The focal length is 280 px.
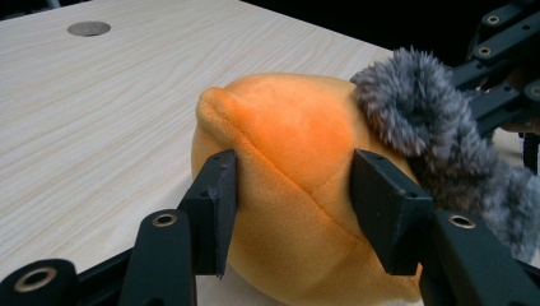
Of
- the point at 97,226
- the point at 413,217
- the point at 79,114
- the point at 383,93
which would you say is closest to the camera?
the point at 413,217

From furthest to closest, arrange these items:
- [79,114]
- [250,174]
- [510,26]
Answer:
1. [79,114]
2. [510,26]
3. [250,174]

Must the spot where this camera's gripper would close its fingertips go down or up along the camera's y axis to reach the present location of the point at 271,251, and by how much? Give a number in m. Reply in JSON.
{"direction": "down", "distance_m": 0.026}

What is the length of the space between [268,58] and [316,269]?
1.011ft

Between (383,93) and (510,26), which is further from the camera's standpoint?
(510,26)

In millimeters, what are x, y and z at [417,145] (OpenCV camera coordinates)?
(62, -3, 114)

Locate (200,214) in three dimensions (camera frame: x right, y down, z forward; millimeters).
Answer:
(-16, 15, 66)

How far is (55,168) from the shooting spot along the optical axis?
0.648 ft

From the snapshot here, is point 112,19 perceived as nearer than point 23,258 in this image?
No

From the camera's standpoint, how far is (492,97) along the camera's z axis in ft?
0.407

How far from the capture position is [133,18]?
39.0 cm

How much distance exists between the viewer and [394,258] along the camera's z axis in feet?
0.215

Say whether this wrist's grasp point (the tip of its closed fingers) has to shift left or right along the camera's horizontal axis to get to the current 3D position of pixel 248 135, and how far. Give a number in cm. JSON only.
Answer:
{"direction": "left", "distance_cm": 1.7}

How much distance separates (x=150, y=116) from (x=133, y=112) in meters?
0.017

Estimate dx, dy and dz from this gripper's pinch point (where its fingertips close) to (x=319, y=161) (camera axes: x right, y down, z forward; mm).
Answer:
(6, -4, -23)

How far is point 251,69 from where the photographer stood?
32.8 centimetres

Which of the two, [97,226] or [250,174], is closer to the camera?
[250,174]

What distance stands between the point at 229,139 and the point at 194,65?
25.9 cm

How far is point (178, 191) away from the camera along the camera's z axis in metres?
0.196

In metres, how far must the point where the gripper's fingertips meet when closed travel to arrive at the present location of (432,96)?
0.067

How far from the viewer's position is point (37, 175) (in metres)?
0.192

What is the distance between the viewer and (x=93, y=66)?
0.294m

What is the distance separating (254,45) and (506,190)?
0.329 meters

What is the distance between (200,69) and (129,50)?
93 millimetres

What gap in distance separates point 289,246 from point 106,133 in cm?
20.4

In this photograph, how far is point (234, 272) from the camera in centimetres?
16.2

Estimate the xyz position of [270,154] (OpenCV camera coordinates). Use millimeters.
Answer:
(1, 1, 87)
